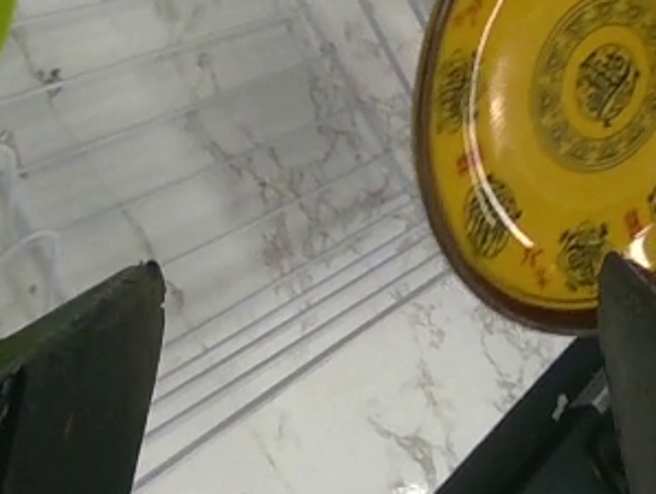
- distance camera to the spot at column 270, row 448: 0.406 meters
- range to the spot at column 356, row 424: 0.434 meters
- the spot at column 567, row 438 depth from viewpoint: 0.508 meters
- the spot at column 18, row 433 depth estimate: 0.096 meters
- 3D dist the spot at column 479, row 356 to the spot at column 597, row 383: 0.108 meters
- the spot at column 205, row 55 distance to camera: 0.439 meters
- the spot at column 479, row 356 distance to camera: 0.489 meters
